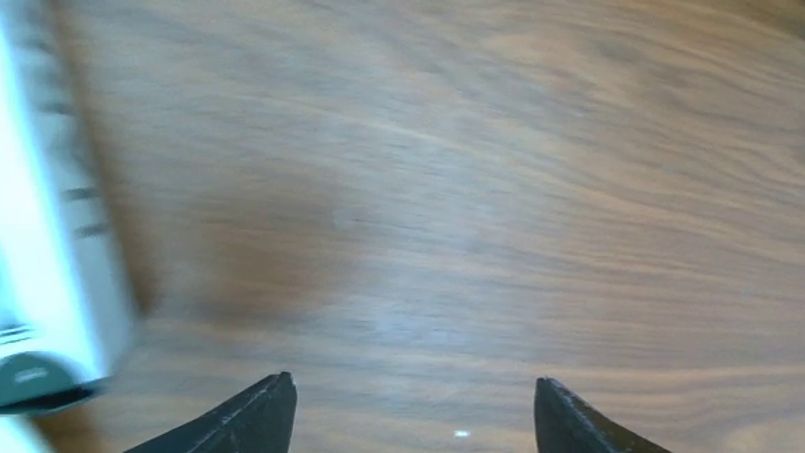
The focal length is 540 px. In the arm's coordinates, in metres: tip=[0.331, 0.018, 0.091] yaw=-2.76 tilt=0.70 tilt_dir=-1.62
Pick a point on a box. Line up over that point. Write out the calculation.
Box: pixel (65, 317)
Spot straight below the gripper: (354, 320)
Error right in the picture ≈ -0.085 m
Error up in the picture ≈ 0.022 m
Picture right, in the arm's axes = (cos(yaw), sin(yaw)) = (cos(-2.76), sin(-2.76)) = (-0.928, -0.372)
Picture up, in the arm's axes = (-sin(yaw), cos(yaw)) = (0.372, -0.928)
Move = error right × picture right + error up × picture up = -0.085 × (-0.928, -0.372) + 0.022 × (0.372, -0.928) = (0.087, 0.011) m
New position = tip + move = (0.331, 0.018) + (0.087, 0.011) = (0.418, 0.029) m
Distance to move = √(0.087² + 0.011²) = 0.088 m
Lined up already (within 0.02 m)? 0.088 ≥ 0.02, so no
